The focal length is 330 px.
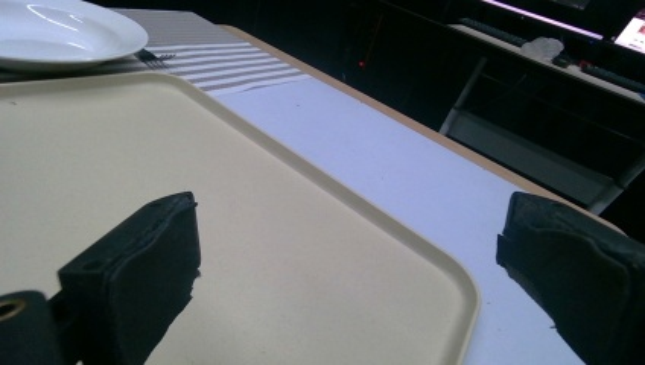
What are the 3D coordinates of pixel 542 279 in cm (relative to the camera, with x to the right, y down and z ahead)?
(4.9, 2.1, 7.2)

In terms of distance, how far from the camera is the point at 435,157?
419mm

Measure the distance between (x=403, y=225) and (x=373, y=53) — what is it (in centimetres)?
177.7

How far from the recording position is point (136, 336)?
6.2cm

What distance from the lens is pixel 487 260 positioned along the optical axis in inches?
11.03

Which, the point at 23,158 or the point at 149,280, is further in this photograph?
the point at 23,158

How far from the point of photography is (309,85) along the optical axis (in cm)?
49.9

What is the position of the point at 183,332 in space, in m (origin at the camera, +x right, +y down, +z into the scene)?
(-0.068, 0.074, 0.162)

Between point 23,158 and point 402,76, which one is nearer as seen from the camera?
point 23,158

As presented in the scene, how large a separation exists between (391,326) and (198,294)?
115mm

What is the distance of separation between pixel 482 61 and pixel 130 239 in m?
1.75

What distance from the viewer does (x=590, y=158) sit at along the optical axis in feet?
4.81

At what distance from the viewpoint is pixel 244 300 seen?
18.6cm

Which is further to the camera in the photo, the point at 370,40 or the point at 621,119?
the point at 370,40

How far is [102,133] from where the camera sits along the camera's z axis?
0.27 m

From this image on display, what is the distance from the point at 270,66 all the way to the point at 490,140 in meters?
1.48

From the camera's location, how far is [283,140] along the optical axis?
34.5cm

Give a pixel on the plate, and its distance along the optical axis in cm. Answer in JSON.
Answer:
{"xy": [69, 29], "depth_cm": 37.7}
